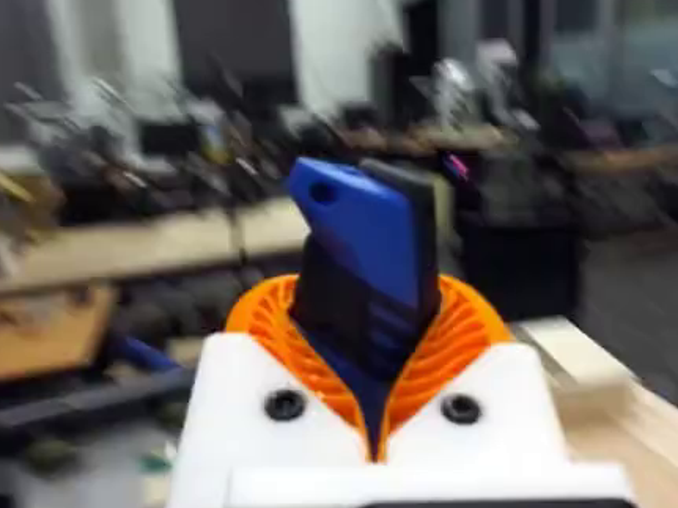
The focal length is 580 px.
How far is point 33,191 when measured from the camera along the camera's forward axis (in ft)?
8.383

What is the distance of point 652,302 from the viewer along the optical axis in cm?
316.1

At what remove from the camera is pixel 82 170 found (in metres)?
3.009

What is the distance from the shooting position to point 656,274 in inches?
141.68

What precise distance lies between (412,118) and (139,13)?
7.671ft

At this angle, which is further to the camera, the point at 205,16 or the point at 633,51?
the point at 633,51

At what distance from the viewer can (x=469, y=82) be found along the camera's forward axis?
469.1cm

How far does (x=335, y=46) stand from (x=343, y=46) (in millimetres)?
69

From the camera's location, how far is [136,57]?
4294mm

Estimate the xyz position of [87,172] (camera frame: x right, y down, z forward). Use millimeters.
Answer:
(-1283, -419, 2981)

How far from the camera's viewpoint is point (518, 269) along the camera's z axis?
1919mm

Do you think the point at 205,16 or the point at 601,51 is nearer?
the point at 205,16

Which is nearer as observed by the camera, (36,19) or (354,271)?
(354,271)

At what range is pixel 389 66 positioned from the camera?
16.162 feet

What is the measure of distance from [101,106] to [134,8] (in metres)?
0.745

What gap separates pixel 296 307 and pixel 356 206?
0.036 meters

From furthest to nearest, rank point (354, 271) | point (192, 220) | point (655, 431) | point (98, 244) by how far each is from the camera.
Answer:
point (192, 220) → point (98, 244) → point (655, 431) → point (354, 271)

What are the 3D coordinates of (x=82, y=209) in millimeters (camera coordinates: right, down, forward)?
(-1255, -217, 2864)

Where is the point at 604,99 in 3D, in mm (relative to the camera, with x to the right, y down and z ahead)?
(2336, -1358, 4962)

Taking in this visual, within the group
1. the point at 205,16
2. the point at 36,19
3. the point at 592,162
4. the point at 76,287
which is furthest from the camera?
the point at 592,162

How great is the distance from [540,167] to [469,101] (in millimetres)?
797

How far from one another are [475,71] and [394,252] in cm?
501.9

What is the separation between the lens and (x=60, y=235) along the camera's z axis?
2472 mm
